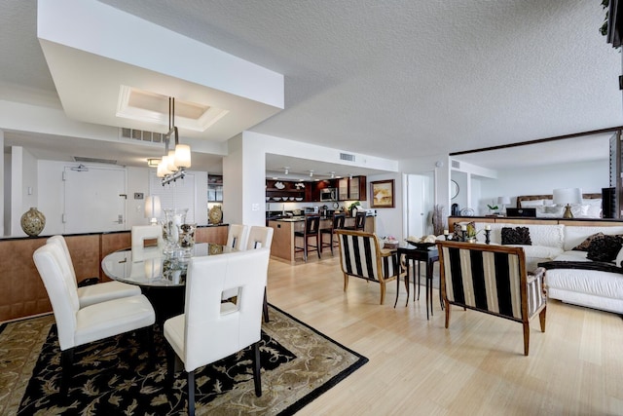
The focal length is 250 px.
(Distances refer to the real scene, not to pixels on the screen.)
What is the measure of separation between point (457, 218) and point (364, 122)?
2872mm

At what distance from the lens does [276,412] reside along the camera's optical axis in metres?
1.49

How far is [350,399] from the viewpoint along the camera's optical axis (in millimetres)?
1603

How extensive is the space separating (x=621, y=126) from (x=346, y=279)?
203 inches

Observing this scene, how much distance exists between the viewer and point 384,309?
2949 millimetres

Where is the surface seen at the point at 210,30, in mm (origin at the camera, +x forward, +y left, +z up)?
(1813, 717, 1260)

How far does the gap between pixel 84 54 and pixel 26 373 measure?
2250 mm

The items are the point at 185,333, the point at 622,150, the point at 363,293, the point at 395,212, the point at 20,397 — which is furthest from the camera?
the point at 395,212

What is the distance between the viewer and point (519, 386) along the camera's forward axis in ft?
5.57

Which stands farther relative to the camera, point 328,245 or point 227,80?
point 328,245

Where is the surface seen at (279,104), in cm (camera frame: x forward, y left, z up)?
(243, 30, 98)

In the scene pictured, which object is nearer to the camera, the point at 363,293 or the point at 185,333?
the point at 185,333

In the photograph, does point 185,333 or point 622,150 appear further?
point 622,150

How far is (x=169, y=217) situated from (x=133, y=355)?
1.25 meters

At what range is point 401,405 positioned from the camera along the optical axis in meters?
1.55

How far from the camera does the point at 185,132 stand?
3.37 m

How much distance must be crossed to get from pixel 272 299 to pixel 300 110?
2501 mm

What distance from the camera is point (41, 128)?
307cm

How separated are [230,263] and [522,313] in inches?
91.0

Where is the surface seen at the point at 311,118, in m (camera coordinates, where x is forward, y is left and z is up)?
(3.69, 0.01, 1.29)

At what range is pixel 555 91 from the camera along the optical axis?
2.84 meters

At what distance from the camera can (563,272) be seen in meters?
2.97

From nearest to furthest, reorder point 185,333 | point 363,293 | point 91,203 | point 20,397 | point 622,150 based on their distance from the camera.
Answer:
1. point 185,333
2. point 20,397
3. point 363,293
4. point 622,150
5. point 91,203
